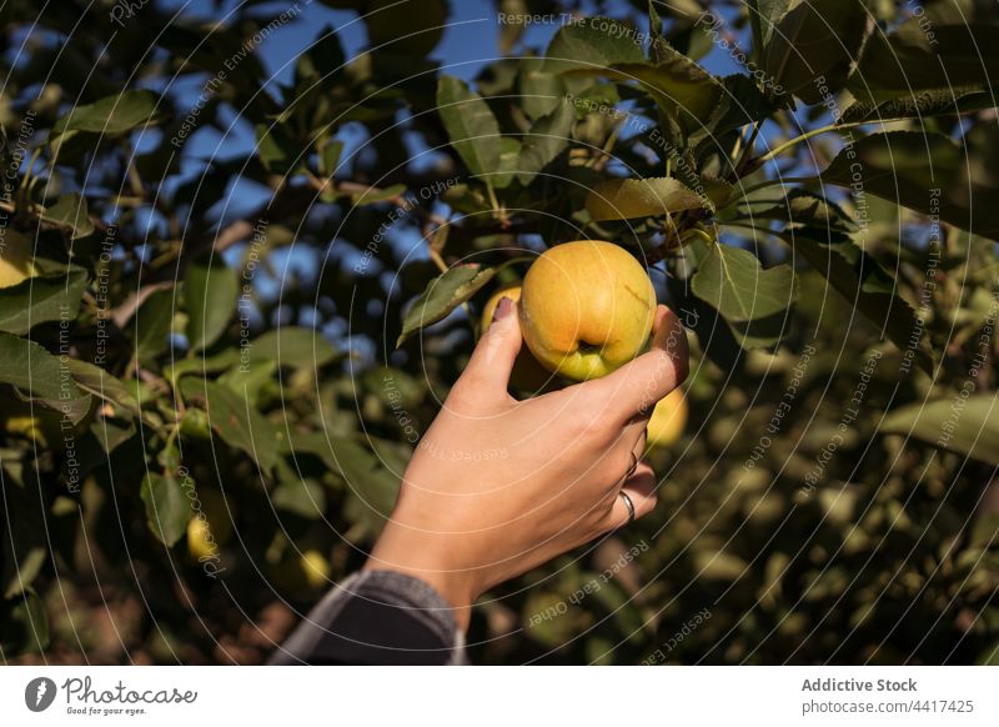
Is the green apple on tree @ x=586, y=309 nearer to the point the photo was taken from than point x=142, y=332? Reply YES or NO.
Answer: YES
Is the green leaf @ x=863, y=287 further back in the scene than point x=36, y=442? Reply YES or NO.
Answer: NO
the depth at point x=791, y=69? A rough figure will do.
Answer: about 59 cm
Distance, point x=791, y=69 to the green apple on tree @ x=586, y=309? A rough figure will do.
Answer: about 15 cm
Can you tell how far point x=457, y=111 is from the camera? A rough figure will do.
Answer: about 71 cm
